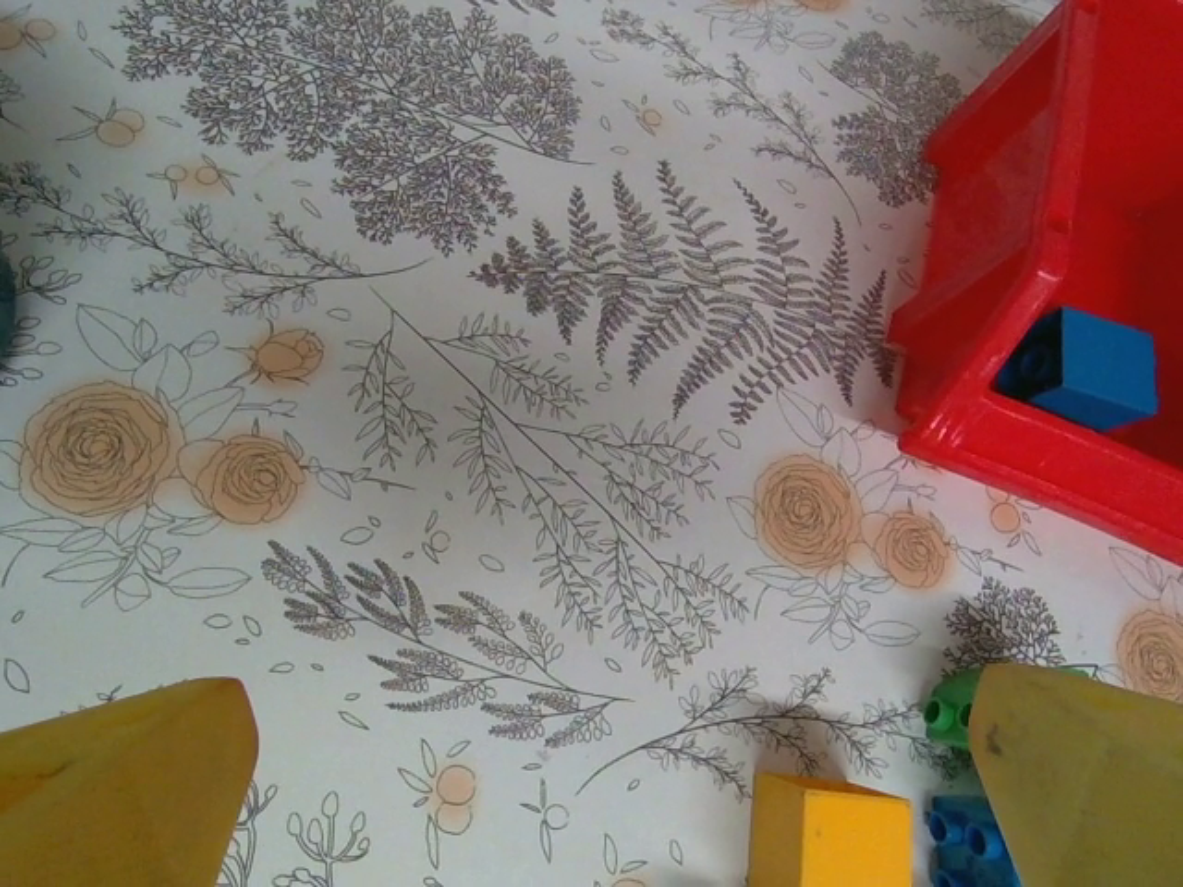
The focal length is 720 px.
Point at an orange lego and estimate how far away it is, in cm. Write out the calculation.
Pixel: (823, 832)
Edges: (753, 829), (910, 829)
Apparent size = 910 - 753 = 157 px
Physical size ~ 4.2 cm
Distance = focal length * physical size / apparent size = 720 * 4.2 / 157 = 19.3 cm
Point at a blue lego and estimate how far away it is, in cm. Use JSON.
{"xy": [1082, 368], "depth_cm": 24.6}
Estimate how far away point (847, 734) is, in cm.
22.6
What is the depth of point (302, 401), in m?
0.22
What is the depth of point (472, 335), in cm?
23.6
